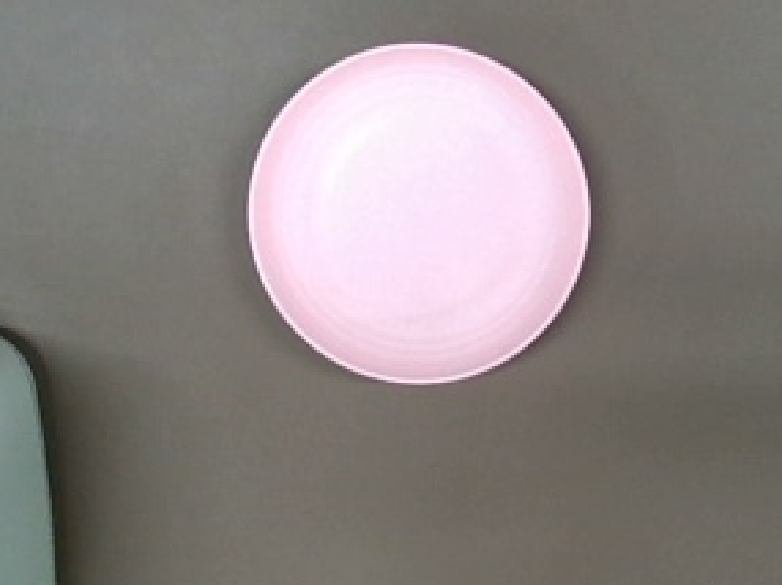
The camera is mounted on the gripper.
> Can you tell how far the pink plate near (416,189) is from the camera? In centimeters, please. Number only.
64.1
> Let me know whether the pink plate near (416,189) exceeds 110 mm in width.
yes
